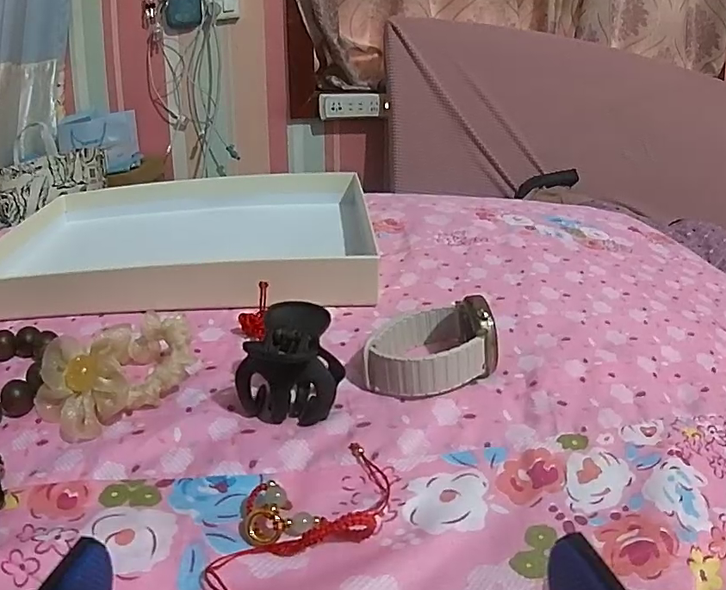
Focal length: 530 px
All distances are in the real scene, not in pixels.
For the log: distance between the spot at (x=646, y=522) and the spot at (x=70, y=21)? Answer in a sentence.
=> The distance from the spot at (x=646, y=522) to the spot at (x=70, y=21) is 145.4 centimeters.
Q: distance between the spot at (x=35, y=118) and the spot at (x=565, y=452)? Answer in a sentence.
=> From the spot at (x=35, y=118) to the spot at (x=565, y=452) it is 139.2 centimeters.
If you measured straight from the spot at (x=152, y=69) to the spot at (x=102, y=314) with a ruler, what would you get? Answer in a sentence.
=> The spot at (x=102, y=314) lies at a distance from the spot at (x=152, y=69) of about 106.1 centimeters.
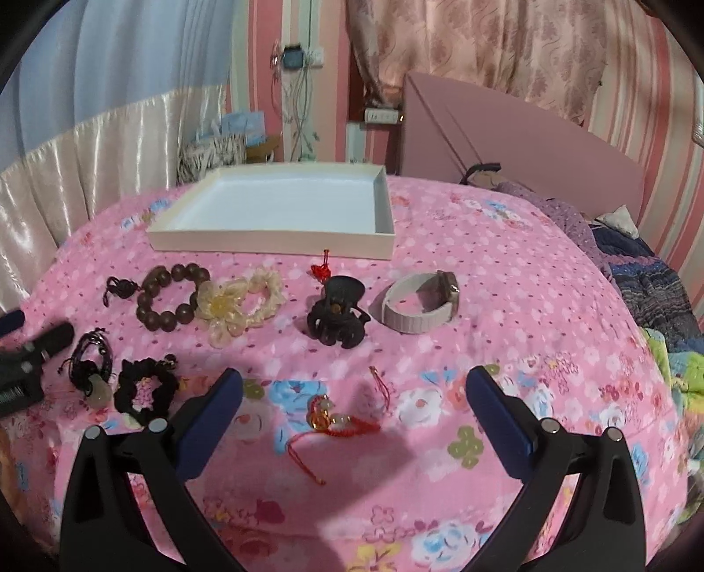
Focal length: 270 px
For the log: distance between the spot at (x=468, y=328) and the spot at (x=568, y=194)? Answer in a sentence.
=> The distance from the spot at (x=468, y=328) to the spot at (x=568, y=194) is 154.3 centimeters.
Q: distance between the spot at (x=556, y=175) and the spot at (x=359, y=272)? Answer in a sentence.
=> From the spot at (x=556, y=175) to the spot at (x=359, y=272) it is 146.2 centimeters.
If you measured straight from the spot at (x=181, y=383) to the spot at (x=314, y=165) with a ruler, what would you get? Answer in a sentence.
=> The spot at (x=314, y=165) lies at a distance from the spot at (x=181, y=383) of about 42.2 centimeters.
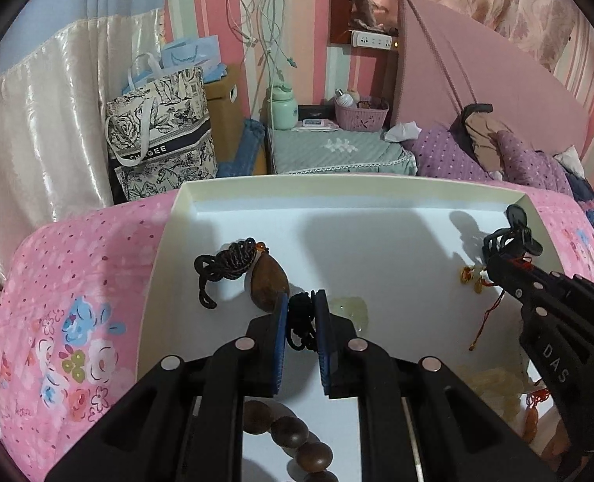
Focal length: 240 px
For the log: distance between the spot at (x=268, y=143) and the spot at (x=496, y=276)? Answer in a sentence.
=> The distance from the spot at (x=268, y=143) to the spot at (x=496, y=276) is 81.5 centimeters.
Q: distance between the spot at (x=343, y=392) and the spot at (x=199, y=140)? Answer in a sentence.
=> From the spot at (x=343, y=392) to the spot at (x=199, y=140) it is 56.0 centimeters.
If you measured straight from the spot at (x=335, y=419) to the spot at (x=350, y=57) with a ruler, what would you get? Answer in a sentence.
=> The spot at (x=350, y=57) lies at a distance from the spot at (x=335, y=419) of about 98.0 centimeters.
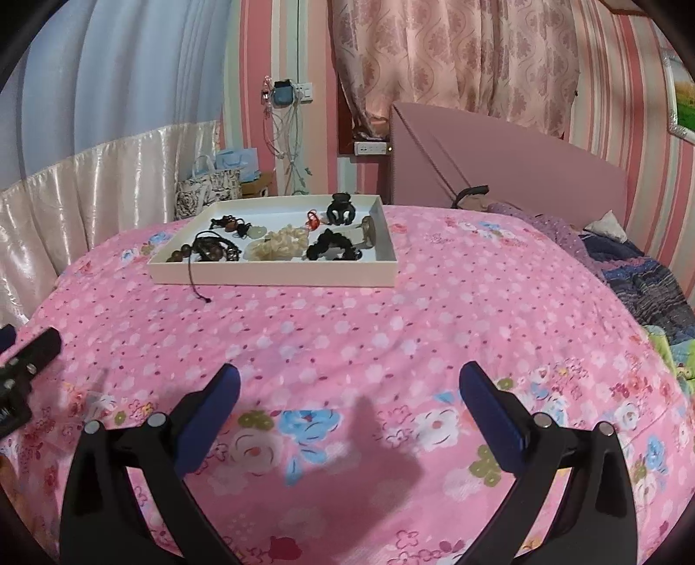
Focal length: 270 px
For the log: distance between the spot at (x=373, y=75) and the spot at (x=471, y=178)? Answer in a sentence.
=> The distance from the spot at (x=373, y=75) to the spot at (x=471, y=178) is 65.9 centimeters.
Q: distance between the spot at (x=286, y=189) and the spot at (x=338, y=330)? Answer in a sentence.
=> From the spot at (x=286, y=189) to the spot at (x=338, y=330) it is 113.0 centimeters.
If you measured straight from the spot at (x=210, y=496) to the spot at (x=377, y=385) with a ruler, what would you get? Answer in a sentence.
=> The spot at (x=377, y=385) lies at a distance from the spot at (x=210, y=496) of about 14.9 centimeters.
